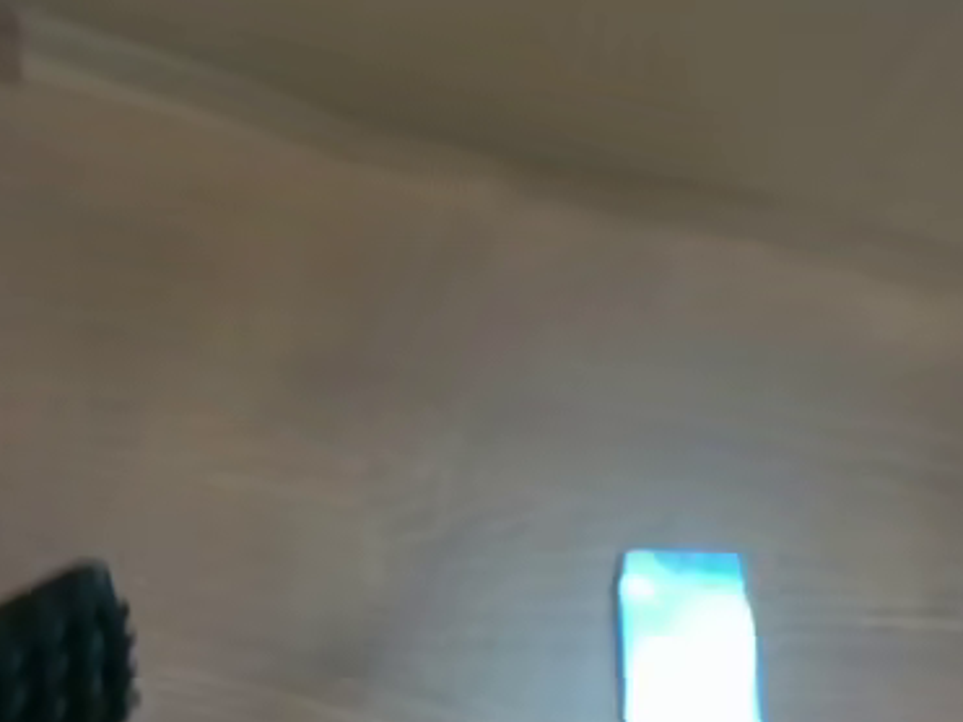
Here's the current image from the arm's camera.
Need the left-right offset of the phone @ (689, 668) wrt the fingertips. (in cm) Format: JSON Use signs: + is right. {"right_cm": 8.9}
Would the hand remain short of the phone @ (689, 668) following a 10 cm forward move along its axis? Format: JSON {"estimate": true}
